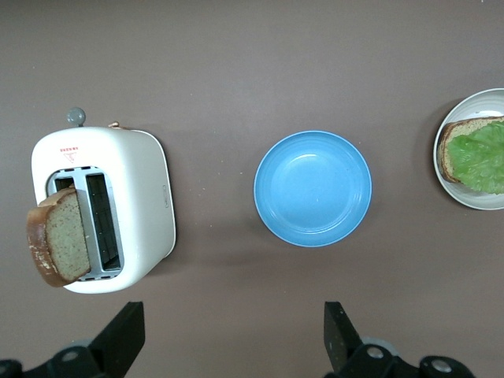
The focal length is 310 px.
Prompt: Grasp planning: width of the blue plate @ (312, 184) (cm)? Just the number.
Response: 19.8

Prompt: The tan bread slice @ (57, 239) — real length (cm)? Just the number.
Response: 10.4

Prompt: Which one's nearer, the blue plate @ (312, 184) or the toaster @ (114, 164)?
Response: toaster

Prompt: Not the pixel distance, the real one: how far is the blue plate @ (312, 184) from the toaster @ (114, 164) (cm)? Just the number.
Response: 31.6

